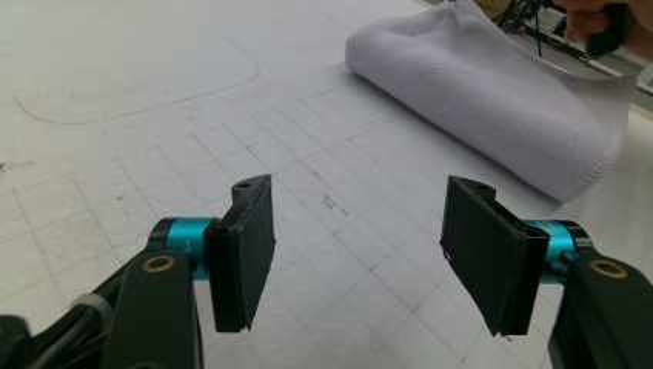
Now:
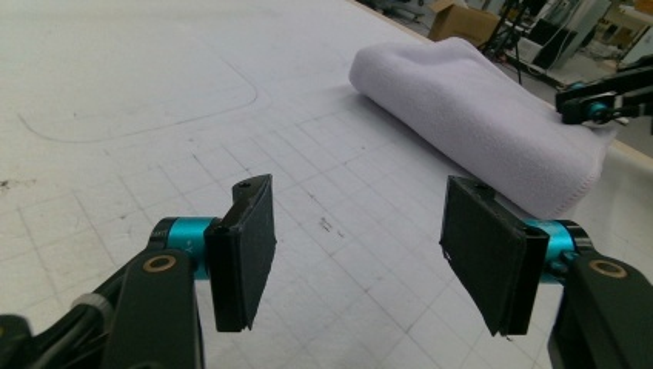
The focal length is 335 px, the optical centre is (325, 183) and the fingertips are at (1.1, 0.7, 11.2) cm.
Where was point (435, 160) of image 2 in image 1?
[443, 137]
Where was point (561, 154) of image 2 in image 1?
[572, 137]
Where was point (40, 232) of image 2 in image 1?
[36, 215]
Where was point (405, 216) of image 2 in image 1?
[414, 192]
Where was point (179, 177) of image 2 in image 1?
[177, 157]
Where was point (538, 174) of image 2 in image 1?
[548, 158]
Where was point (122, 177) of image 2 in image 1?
[119, 158]
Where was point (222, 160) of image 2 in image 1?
[222, 138]
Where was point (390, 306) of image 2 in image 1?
[396, 285]
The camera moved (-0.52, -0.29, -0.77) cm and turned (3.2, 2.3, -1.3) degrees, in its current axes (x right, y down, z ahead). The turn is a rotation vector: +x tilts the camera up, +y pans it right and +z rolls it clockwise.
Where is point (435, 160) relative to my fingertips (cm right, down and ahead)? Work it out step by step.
In image 1: (443, 137)
Lens distortion: small
With the camera's turn undone = (443, 137) rotated by (-3.2, -2.3, 1.3) degrees = (428, 159)
Parallax in x = 428 - 435 = -7 px, too small to triangulate
Depth by eye ≈ 25.5 cm
Right of the camera = (x - centre x) × depth / focal length = (435 - 325) × 25.5 / 335 = 8.4 cm
Down from the camera = (y - centre y) × depth / focal length = (160 - 183) × 25.5 / 335 = -1.8 cm
Offset = (right, down, depth) - fingertips = (8.4, -1.8, 25.5) - (1.1, 0.7, 11.2) = (7.3, -2.5, 14.3) cm
Would closing now pinch that exact spot? no
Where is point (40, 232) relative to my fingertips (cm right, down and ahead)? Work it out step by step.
In image 1: (36, 215)
Lens distortion: small
With the camera's turn undone = (36, 215) rotated by (-3.2, -2.3, 1.3) degrees = (9, 229)
Parallax in x = 9 - 40 = -31 px
Pixels from centre = 9 - 325 = -316 px
Depth = (focal length × move right - pixels from centre × move ahead) / parallax = (335 × (-0.52) - (-316) × (-0.77)) / (-31) = (-174.2 - 243.32) / (-31) = -417.52 / (-31) = 13.5 cm
Right of the camera = (x - centre x) × depth / focal length = (40 - 325) × 13.5 / 335 = -11.5 cm
Down from the camera = (y - centre y) × depth / focal length = (232 - 183) × 13.5 / 335 = 2.0 cm
Offset = (right, down, depth) - fingertips = (-11.5, 2.0, 13.5) - (1.1, 0.7, 11.2) = (-12.6, 1.3, 2.3) cm
Would closing now pinch that exact spot? no
